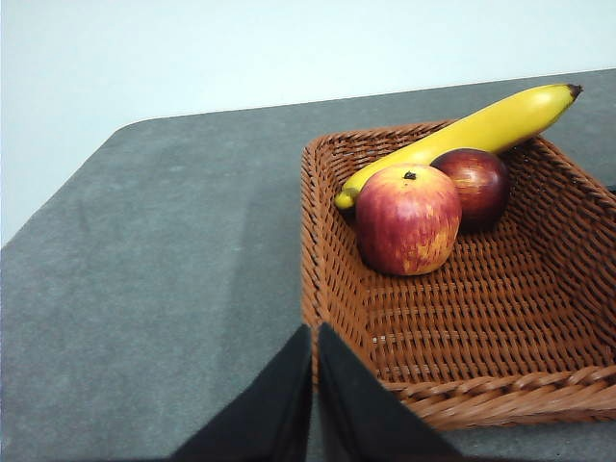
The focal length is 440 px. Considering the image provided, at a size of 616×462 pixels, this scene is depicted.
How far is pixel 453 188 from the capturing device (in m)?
0.28

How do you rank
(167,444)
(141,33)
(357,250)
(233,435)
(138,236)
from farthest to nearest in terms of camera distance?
(141,33)
(138,236)
(357,250)
(167,444)
(233,435)

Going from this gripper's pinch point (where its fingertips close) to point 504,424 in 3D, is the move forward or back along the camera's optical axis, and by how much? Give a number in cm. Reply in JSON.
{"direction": "forward", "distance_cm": 9.2}

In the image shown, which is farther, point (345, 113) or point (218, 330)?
point (345, 113)

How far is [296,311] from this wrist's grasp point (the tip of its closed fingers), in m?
0.18

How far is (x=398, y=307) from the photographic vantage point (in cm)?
28.2

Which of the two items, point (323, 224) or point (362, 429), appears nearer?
point (362, 429)

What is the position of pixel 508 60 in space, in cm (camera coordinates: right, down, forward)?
(30.4, -27.0, 69.0)

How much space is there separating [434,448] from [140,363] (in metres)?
0.25

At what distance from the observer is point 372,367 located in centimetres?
24.4

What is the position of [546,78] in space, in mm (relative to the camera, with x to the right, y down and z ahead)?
(366, -243, 697)

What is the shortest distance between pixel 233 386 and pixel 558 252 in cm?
22.9

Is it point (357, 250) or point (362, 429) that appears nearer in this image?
point (362, 429)

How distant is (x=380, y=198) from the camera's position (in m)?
0.28

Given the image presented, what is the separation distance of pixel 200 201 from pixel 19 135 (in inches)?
18.08

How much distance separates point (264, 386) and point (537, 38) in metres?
0.76

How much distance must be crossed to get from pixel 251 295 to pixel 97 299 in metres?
0.12

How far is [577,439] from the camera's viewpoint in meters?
0.21

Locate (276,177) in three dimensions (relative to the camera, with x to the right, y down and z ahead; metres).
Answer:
(-0.042, -0.060, 0.482)

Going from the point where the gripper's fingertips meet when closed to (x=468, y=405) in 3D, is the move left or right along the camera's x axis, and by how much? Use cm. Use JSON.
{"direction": "right", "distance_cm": 5.8}

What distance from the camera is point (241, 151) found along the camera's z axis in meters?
0.56

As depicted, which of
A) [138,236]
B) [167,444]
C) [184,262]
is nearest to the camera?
[167,444]

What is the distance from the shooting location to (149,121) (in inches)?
27.66

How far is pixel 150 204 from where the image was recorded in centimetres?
45.4

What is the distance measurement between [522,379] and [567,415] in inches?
2.17

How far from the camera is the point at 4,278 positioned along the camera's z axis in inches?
14.38

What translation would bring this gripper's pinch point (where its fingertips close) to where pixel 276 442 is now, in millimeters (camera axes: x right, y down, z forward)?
(-7, 5, -51)
